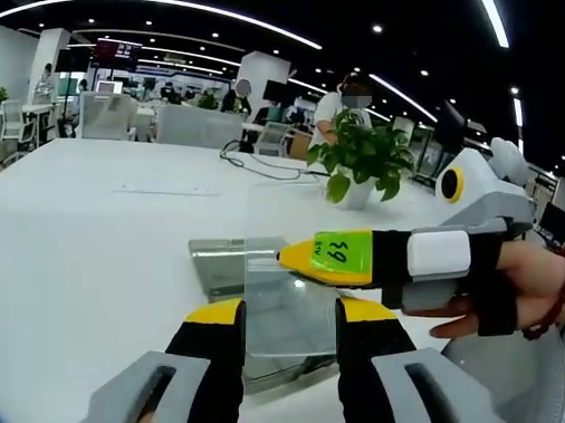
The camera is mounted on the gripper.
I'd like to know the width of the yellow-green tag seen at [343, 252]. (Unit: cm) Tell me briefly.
1.9 centimetres
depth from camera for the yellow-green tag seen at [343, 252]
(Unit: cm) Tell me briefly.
The depth is 10.9 centimetres.
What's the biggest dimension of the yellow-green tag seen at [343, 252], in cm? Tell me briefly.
Probably 2.9 centimetres.
